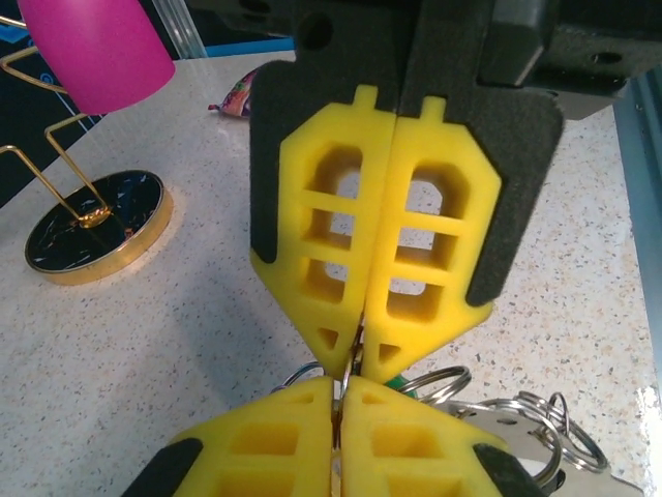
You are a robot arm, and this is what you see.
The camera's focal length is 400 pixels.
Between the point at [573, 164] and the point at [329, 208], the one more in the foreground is the point at [329, 208].
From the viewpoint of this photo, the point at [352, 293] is 8.4 cm away.
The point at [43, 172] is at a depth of 56.8 cm.
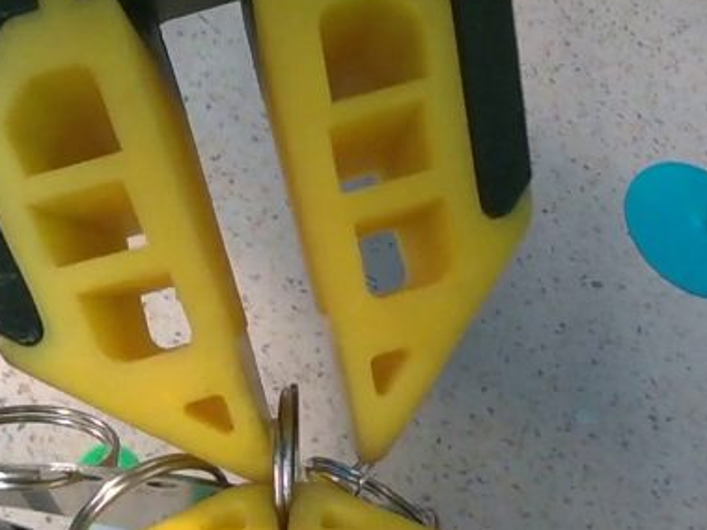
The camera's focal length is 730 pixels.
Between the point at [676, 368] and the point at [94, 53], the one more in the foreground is the point at [94, 53].
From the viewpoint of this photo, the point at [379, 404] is 9.0 cm away.
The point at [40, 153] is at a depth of 8.0 cm.
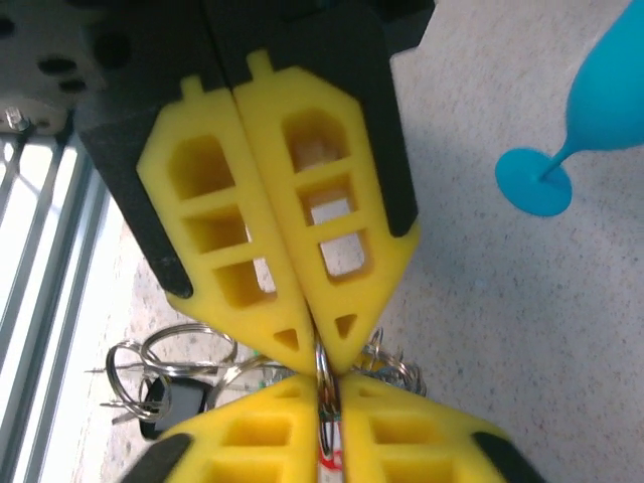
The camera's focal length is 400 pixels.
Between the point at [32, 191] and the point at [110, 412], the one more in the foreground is the point at [110, 412].
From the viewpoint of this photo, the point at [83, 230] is 29.5 cm away.
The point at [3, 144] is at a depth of 31.0 cm.
